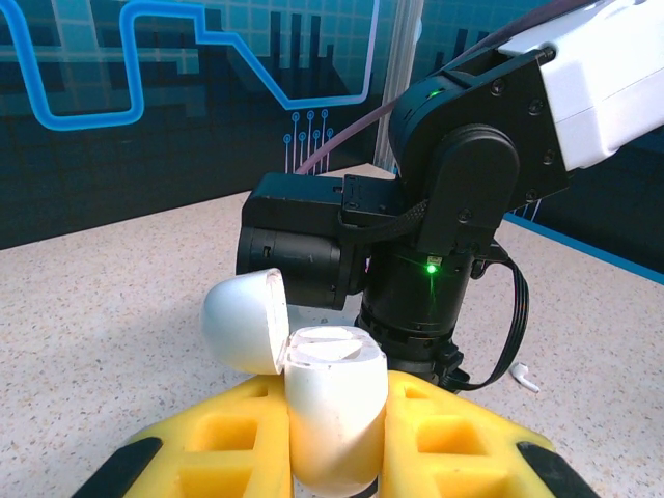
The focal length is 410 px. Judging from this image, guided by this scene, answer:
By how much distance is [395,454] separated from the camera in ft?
0.210

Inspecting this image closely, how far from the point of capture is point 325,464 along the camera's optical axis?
0.073m

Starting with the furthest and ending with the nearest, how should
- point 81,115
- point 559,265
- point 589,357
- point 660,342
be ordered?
point 559,265
point 81,115
point 660,342
point 589,357

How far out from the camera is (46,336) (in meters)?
0.396

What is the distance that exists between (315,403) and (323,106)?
78.6 centimetres

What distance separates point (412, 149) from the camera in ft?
0.554

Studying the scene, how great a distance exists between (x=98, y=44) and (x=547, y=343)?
25.65 inches

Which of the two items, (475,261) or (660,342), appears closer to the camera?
(475,261)

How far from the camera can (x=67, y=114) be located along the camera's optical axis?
509mm

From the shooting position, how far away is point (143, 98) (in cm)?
56.3

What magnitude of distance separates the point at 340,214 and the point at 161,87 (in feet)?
1.637

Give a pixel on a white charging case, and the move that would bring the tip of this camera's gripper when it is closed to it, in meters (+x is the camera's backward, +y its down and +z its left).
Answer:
(332, 425), offset (0.021, -0.003, 0.001)

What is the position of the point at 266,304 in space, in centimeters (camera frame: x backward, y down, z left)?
(-7.6, 1.1, 1.2)

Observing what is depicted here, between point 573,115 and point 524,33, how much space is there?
55 mm

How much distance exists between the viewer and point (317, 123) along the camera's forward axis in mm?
806

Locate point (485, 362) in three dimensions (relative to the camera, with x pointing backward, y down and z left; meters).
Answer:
(-0.423, 0.120, -0.161)

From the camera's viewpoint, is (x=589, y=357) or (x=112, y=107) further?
(x=112, y=107)

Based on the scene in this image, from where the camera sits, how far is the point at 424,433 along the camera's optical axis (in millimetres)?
68
